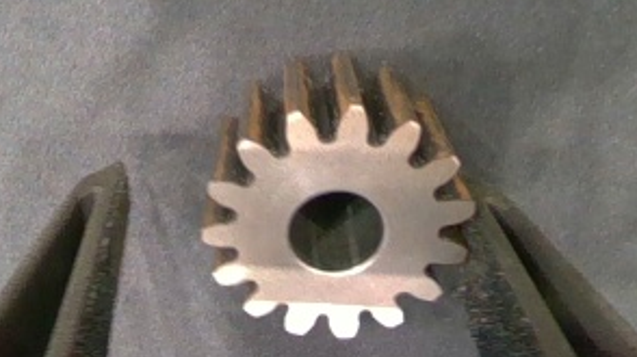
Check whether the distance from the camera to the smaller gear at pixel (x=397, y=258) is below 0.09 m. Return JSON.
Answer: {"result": false}
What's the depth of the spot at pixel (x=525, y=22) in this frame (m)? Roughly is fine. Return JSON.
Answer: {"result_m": 0.12}
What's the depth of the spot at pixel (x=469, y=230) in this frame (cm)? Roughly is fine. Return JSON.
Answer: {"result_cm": 12}
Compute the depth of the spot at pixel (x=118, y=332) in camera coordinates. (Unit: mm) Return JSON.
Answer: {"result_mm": 151}
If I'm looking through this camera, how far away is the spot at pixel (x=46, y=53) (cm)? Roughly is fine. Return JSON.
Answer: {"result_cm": 12}
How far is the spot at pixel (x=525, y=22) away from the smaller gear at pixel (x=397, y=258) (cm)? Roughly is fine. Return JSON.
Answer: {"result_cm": 4}
